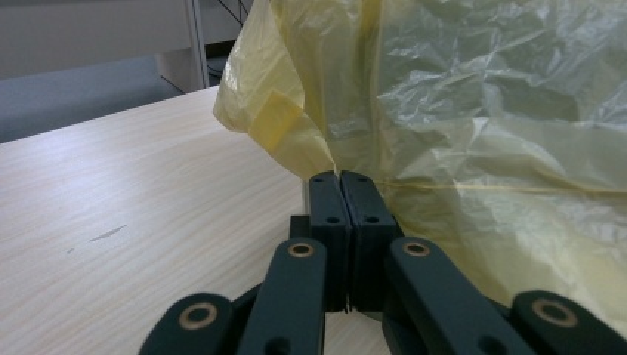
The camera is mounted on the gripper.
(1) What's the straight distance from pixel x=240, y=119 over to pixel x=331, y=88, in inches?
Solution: 2.0 in.
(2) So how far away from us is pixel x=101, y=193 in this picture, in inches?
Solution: 11.5 in.
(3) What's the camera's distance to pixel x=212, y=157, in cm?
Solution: 35.0 cm.
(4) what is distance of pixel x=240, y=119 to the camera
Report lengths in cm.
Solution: 17.1 cm.
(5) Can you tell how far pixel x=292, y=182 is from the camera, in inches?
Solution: 12.9 in.
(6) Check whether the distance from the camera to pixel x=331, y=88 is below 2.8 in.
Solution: No.
